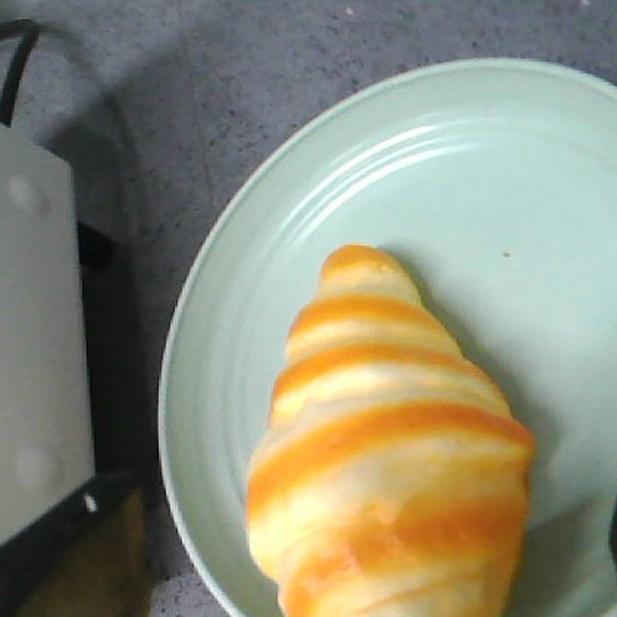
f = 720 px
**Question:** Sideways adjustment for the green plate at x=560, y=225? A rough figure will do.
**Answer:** 2 in right

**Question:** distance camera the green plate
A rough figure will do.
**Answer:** around 9 in

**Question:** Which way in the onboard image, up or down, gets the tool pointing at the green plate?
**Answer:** up

